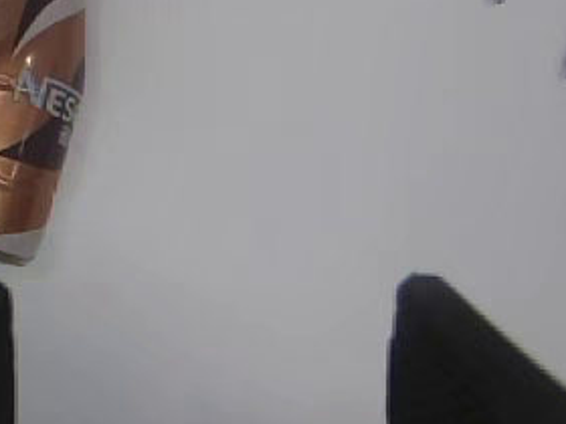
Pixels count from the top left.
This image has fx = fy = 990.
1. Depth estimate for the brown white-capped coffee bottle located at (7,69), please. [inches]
13.8 inches
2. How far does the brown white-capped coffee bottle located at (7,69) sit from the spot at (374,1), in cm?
17.8 centimeters
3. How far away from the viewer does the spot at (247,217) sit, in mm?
430 millimeters
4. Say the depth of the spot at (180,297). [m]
0.422 meters
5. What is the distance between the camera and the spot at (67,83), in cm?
36.7 centimeters
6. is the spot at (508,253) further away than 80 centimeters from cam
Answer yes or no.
No
